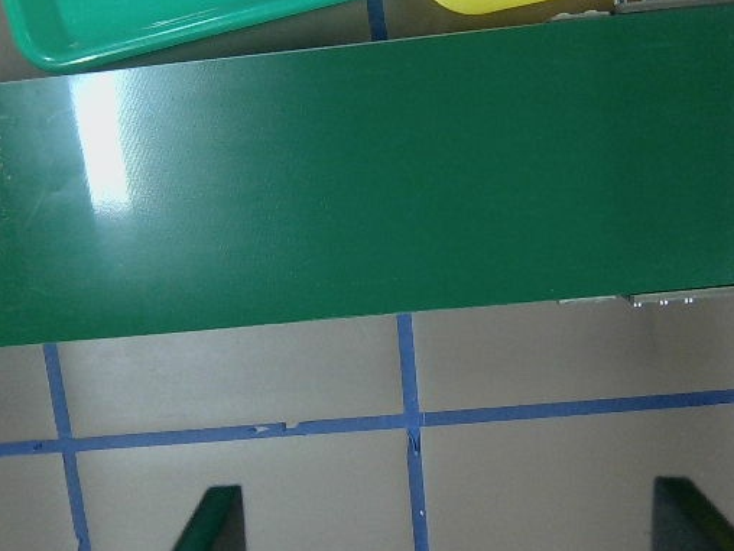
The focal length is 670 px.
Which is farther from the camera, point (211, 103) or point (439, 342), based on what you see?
point (439, 342)

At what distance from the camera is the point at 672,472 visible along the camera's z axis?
46.0 centimetres

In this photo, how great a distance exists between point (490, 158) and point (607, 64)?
79 millimetres

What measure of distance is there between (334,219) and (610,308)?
7.86 inches

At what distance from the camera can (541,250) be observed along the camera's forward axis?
368 millimetres

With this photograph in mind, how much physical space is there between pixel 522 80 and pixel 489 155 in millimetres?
43

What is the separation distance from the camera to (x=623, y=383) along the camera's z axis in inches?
17.74

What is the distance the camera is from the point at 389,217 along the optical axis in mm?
372

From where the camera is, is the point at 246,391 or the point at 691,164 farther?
the point at 246,391

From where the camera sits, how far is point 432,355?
45.7 cm

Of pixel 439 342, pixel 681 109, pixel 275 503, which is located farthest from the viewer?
pixel 275 503

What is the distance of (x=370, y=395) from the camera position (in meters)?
0.466

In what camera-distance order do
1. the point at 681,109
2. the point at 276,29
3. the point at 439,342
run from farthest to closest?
the point at 439,342 > the point at 276,29 > the point at 681,109

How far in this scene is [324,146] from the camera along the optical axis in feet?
1.208

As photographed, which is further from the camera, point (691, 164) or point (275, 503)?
point (275, 503)

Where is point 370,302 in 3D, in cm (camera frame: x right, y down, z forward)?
(0.2, 1.5, 37.9)

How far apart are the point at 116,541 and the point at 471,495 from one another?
260mm

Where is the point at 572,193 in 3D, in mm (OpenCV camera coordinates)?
(113, -45, 363)

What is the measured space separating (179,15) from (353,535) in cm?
37.2

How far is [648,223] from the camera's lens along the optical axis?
0.362 metres

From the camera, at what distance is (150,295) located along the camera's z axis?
389mm

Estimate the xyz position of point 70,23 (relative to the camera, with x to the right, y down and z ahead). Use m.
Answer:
(-0.189, -0.160, 0.431)

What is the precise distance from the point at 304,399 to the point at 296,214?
15.3cm
